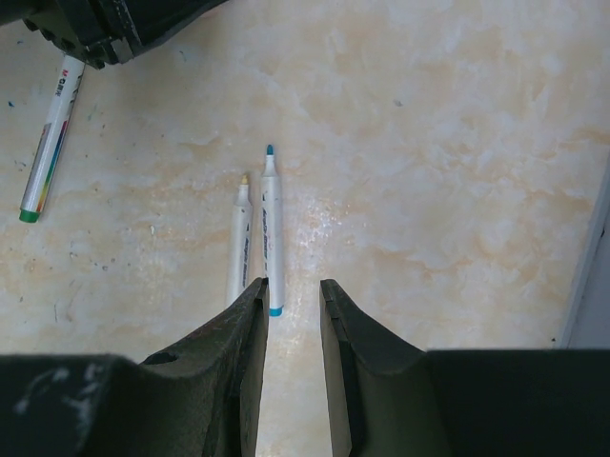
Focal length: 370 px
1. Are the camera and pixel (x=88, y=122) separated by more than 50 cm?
Nope.
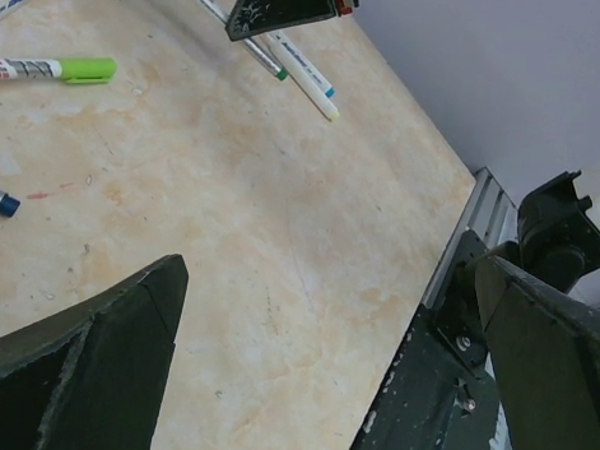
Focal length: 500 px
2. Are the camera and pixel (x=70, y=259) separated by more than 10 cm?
Yep.
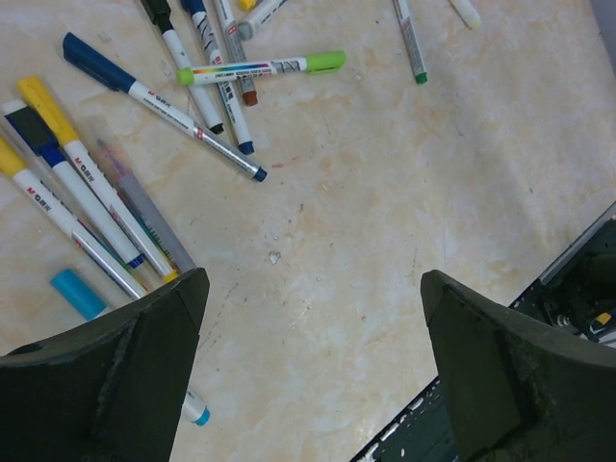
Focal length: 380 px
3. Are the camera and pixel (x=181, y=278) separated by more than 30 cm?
Nope.
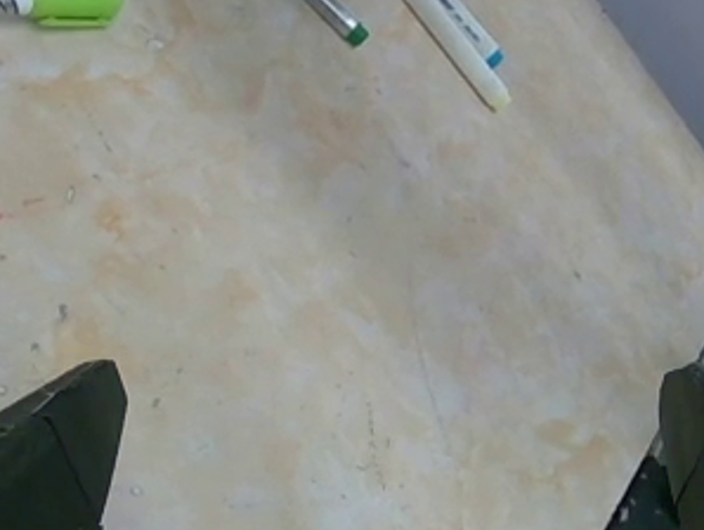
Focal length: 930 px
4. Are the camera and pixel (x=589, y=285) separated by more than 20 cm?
Yep.
